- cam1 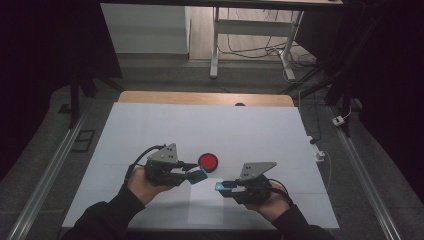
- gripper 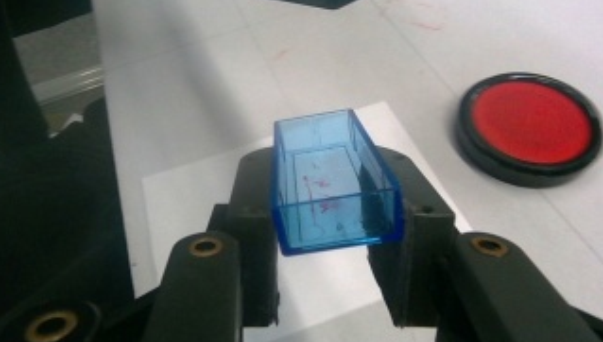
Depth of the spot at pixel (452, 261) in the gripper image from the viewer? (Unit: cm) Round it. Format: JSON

{"value_cm": 7}

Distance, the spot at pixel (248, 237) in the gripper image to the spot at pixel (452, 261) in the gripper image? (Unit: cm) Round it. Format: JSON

{"value_cm": 4}

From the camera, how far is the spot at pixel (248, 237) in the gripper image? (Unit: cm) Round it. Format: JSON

{"value_cm": 8}

